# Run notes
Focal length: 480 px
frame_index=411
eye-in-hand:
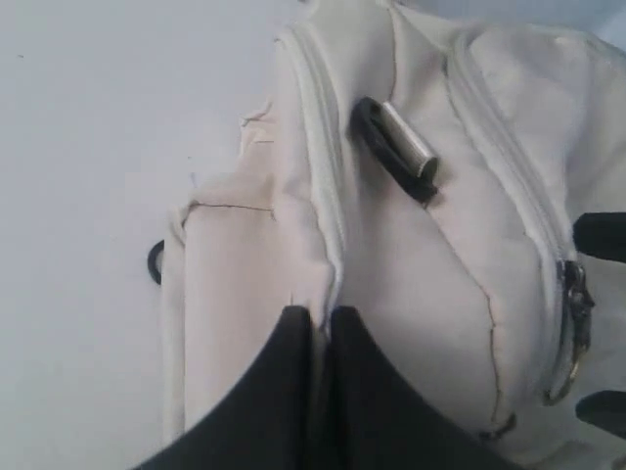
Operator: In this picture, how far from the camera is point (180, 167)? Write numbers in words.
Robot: Thirty-four centimetres.
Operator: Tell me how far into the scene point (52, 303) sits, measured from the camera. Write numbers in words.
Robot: Twenty-six centimetres.
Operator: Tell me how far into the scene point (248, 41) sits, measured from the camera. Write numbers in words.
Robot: Forty-six centimetres.
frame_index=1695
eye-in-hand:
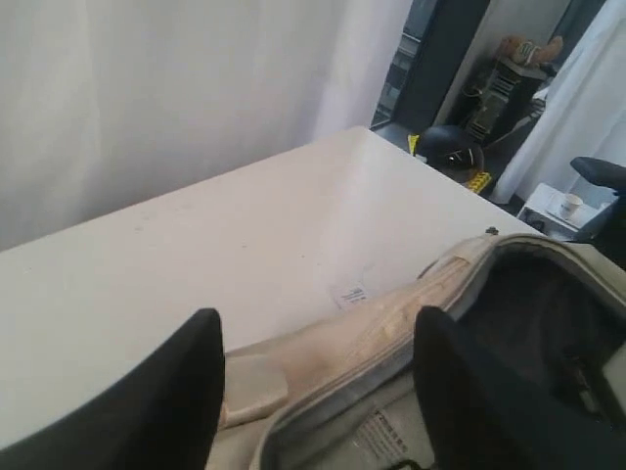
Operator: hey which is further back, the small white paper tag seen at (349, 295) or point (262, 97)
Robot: Point (262, 97).
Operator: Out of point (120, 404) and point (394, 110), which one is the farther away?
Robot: Point (394, 110).
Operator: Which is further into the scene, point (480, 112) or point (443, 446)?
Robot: Point (480, 112).
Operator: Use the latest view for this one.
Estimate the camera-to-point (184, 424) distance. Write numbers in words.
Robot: Nine centimetres.
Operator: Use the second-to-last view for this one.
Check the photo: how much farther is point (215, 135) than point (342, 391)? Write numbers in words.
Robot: Thirty centimetres.
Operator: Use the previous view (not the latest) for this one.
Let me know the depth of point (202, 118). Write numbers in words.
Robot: Thirty-eight centimetres.
